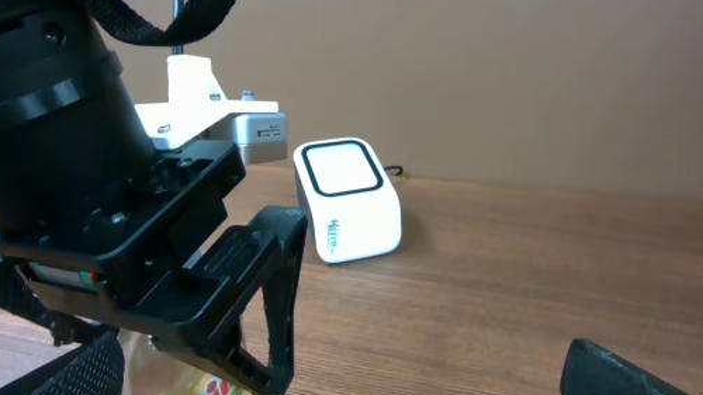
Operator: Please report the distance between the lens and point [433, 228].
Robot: 0.515 m
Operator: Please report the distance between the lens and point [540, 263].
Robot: 0.450 m
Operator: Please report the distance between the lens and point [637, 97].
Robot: 0.531 m
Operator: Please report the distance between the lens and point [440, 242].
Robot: 0.488 m
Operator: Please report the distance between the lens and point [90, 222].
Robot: 0.129 m
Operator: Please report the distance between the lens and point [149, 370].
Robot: 0.182 m
